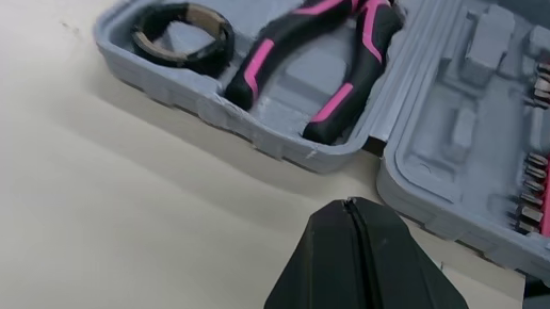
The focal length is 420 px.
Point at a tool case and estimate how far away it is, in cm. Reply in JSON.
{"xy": [453, 117], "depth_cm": 19.6}
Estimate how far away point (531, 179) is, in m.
0.183
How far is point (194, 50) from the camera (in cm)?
18.5
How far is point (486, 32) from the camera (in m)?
0.228
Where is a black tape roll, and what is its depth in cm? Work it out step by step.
Position in the image: (209, 60)
Endpoints: (133, 24), (232, 46)
Size in the image = √((232 - 133)² + (46 - 24)²) = 101 px
Actual size ≈ 4.2 cm
Depth = focal length · actual size / size in the image = 420 · 4.2 / 101 = 17.5 cm
